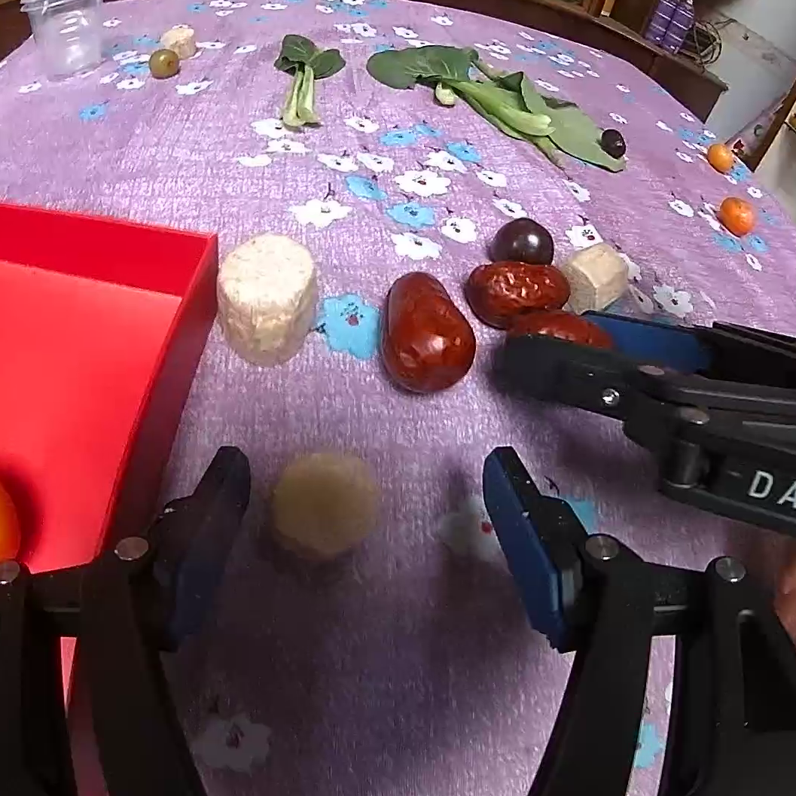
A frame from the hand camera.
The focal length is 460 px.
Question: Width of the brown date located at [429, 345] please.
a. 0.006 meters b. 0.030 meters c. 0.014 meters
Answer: b.

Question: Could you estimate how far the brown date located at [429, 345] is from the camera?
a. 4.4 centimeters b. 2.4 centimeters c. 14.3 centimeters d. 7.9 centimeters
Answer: c.

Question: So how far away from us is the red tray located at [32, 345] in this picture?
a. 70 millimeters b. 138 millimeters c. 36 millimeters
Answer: b.

